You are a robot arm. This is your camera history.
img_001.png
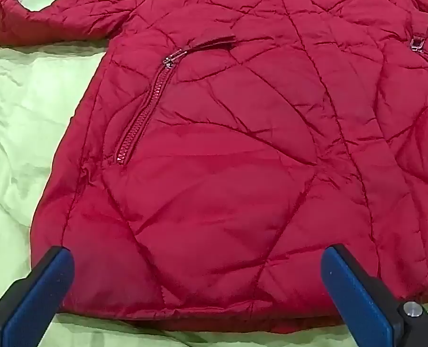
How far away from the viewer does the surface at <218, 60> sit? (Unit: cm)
28.8 cm
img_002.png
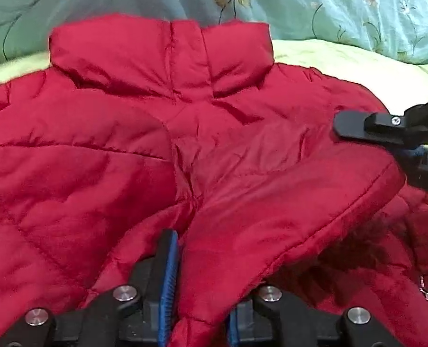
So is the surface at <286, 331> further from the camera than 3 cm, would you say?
yes
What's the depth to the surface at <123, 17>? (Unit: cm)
29.3 cm
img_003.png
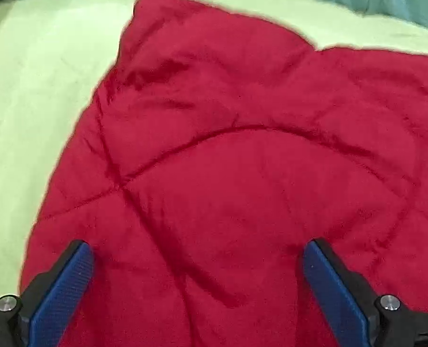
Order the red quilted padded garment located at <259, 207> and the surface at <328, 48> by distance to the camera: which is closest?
the red quilted padded garment located at <259, 207>
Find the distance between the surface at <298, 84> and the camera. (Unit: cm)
16.5 cm
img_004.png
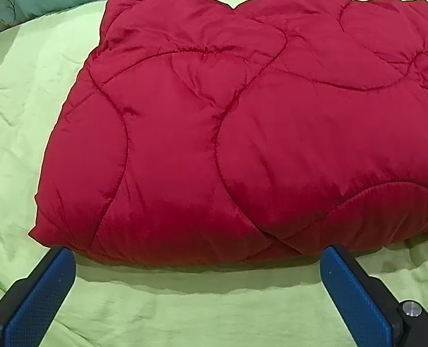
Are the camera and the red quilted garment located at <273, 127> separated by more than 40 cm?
no
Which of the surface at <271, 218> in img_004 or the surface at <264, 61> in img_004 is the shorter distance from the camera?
the surface at <271, 218> in img_004
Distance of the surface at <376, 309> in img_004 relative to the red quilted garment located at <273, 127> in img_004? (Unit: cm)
13.5 cm
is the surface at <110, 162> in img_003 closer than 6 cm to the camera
no
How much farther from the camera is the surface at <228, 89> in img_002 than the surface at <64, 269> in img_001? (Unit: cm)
21.2 cm
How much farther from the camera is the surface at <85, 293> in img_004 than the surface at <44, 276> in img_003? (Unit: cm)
13.5 cm
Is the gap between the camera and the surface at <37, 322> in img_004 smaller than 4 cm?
no
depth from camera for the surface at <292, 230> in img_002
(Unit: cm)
10.4 cm
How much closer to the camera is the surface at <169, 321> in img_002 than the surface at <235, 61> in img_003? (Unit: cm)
8.7 cm
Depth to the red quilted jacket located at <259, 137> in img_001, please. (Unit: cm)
23.5 cm
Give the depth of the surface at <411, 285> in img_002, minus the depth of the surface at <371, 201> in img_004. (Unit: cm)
2.5 cm
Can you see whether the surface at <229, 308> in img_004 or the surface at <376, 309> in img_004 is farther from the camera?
the surface at <229, 308> in img_004
